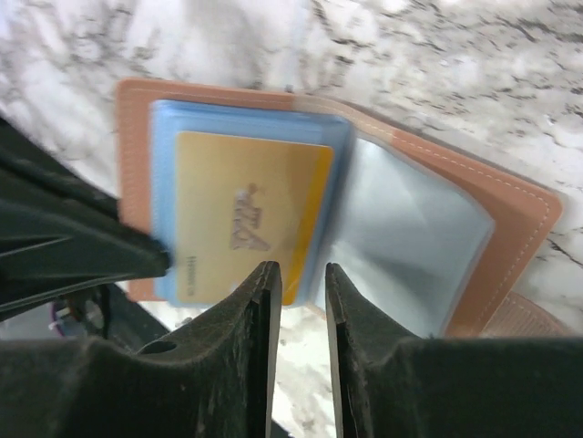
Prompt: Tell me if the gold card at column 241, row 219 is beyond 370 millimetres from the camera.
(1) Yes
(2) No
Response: 2

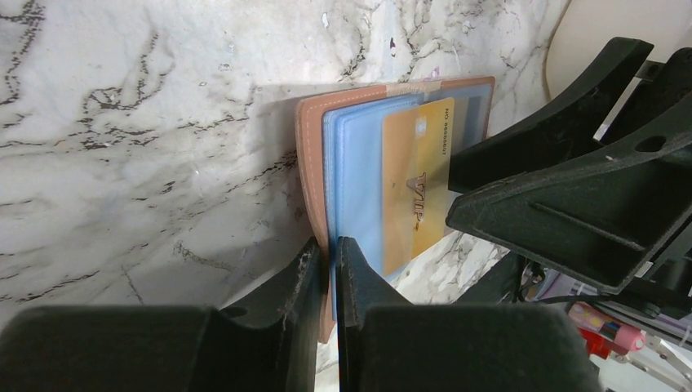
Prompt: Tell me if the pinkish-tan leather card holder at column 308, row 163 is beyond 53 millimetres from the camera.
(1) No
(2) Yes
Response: 2

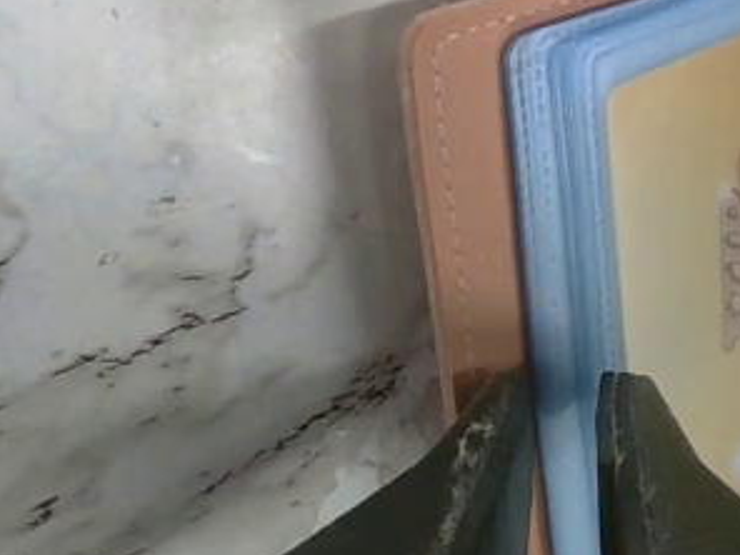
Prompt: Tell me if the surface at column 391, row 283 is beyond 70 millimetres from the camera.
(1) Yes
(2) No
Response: 1

